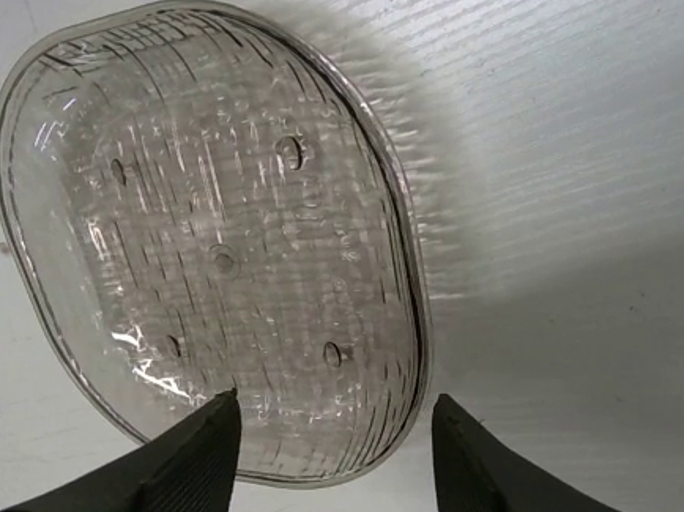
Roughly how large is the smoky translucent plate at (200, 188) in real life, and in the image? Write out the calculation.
Actual size ≈ 16.4 cm
Edges: (149, 7), (282, 482)
Apparent size = √((282 − 149)² + (482 − 7)²) = 493 px
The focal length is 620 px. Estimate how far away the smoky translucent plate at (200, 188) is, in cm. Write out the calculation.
Depth = focal length × actual size ÷ apparent size = 620 × 16.4 ÷ 493 = 20.6 cm
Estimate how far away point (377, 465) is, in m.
0.213
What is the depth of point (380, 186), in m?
0.169
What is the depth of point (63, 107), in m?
0.202
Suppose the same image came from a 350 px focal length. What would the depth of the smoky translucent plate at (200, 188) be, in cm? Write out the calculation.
Depth = focal length × actual size ÷ apparent size = 350 × 16.4 ÷ 493 = 11.6 cm
